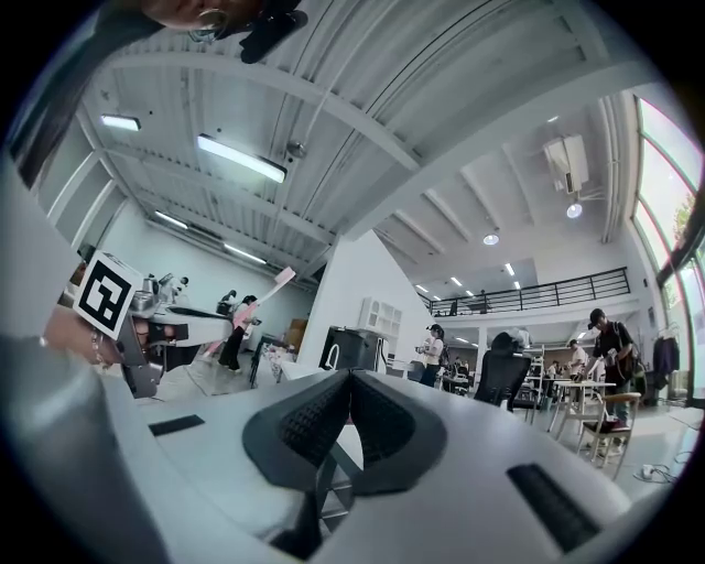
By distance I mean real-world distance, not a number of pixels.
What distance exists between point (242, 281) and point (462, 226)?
808.7 centimetres

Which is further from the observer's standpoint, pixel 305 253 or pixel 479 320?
pixel 479 320

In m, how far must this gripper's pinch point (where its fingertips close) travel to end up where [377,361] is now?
2.03

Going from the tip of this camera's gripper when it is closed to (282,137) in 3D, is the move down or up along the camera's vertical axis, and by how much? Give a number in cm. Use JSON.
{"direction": "up", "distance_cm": 165.5}

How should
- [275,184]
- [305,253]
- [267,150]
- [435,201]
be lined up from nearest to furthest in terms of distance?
[267,150]
[275,184]
[305,253]
[435,201]

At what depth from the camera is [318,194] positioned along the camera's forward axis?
6.804 ft

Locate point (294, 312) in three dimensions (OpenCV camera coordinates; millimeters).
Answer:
(-1669, 802, 4664)

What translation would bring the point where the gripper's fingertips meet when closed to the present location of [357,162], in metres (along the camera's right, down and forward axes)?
(0.070, -1.370, 1.428)

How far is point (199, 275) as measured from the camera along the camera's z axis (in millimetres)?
3657

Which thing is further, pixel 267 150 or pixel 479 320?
pixel 479 320

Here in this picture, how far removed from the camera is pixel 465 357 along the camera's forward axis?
5.88 m

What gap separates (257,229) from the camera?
130.09 inches

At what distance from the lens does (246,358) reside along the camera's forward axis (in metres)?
3.74

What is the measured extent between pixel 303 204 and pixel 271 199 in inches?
22.88

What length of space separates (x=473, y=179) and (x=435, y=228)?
264.1cm

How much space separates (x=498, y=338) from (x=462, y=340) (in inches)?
265.87

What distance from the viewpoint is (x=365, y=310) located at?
3431 mm

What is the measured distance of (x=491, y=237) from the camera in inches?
167.86

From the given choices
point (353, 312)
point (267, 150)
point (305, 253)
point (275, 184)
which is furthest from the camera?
point (305, 253)

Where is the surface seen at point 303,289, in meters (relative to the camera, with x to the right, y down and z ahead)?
(-1.451, 0.126, 4.862)

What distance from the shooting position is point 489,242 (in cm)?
450.0

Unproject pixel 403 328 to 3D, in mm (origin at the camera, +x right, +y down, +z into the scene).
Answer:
(1313, 1106, 3981)

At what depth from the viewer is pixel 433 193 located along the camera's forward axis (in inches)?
193.43

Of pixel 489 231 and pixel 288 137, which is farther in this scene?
pixel 489 231

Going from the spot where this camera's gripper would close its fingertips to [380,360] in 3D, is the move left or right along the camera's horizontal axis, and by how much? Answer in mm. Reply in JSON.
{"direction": "right", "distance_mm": 368}

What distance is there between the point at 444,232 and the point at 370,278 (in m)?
4.91

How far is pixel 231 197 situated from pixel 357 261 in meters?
2.70
